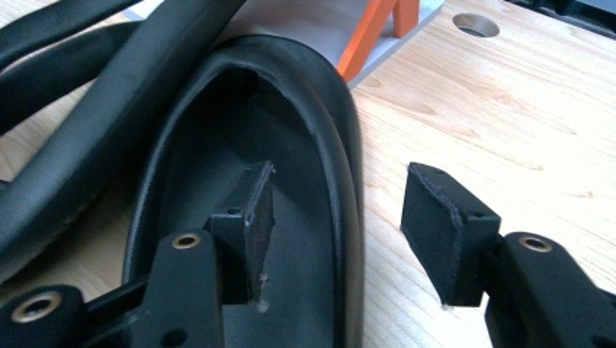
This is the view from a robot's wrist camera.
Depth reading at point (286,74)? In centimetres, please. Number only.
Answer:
13.8
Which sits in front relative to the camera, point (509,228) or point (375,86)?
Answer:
point (509,228)
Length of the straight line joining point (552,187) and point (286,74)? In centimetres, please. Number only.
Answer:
20.2
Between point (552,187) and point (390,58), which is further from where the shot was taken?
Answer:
point (390,58)
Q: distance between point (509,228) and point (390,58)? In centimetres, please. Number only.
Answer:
17.7
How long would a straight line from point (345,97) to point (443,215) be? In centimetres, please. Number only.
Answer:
13.5
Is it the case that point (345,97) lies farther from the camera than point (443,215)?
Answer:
yes
